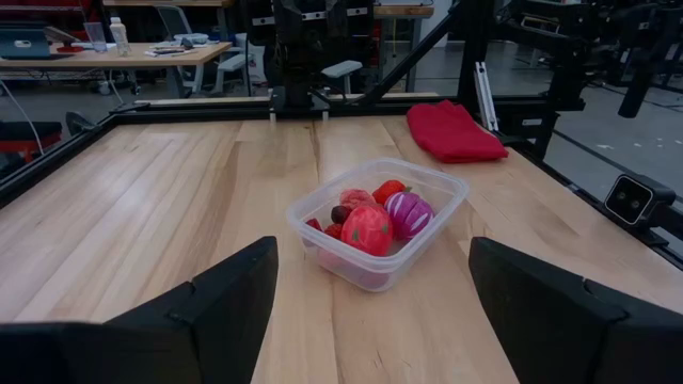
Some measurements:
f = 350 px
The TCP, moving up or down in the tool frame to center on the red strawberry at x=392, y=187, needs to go 7 centimeters down.
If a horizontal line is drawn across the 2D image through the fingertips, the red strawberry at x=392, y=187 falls above it.
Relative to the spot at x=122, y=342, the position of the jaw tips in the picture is higher.
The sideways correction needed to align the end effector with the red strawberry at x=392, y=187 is 4 centimeters right.
